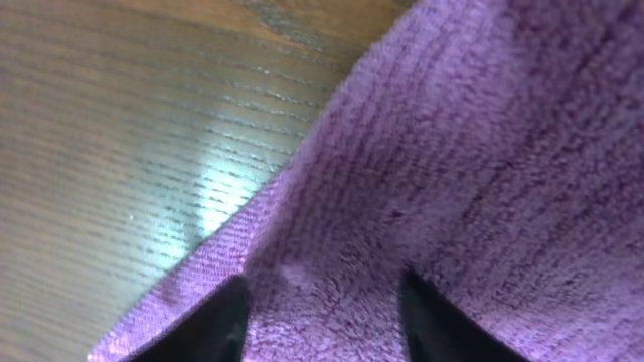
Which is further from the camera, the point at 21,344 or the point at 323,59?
the point at 21,344

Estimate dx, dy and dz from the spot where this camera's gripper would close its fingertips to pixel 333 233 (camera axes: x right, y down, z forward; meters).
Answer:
(0.005, -0.019, 0.003)

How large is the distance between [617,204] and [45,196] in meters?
0.184

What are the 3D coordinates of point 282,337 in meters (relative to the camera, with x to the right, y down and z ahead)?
(-0.012, 0.053, 0.110)

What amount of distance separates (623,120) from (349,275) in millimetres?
82

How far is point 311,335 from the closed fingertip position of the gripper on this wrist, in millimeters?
23

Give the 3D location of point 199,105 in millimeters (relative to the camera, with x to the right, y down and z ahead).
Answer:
(-39, -24, 105)

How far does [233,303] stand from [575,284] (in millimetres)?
96

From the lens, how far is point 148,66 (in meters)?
0.104

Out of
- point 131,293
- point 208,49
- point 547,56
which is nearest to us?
point 547,56

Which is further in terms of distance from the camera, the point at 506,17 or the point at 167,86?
the point at 167,86

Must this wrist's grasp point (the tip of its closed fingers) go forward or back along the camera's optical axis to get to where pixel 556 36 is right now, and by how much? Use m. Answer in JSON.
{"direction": "back", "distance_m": 0.018}

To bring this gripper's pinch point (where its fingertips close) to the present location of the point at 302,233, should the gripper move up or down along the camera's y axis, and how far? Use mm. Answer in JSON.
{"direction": "up", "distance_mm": 18}

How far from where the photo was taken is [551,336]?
10.0 cm

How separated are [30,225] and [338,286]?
120 mm

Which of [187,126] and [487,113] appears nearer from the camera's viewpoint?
[487,113]

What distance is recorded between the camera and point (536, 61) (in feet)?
0.257

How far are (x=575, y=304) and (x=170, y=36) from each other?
14.7 centimetres

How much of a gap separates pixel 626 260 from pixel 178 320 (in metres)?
0.147

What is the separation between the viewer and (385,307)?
0.104 metres

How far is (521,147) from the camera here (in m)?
0.084

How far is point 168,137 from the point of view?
0.359 feet

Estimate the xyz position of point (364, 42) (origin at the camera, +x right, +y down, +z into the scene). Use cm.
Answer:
(1.3, -4.0, 9.5)

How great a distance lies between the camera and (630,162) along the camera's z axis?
81mm

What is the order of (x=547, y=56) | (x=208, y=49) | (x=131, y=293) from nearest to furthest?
(x=547, y=56) < (x=208, y=49) < (x=131, y=293)

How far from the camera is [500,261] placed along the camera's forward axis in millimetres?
94

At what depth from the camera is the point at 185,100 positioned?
0.346ft
